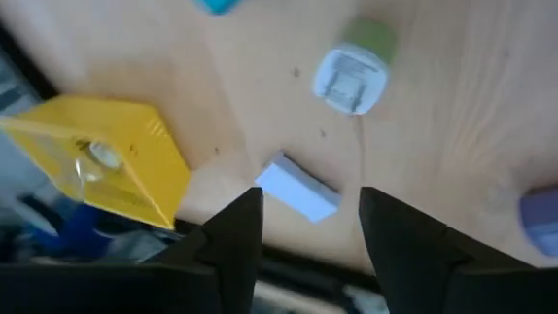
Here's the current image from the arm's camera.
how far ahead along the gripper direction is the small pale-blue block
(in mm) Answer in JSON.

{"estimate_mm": 132}

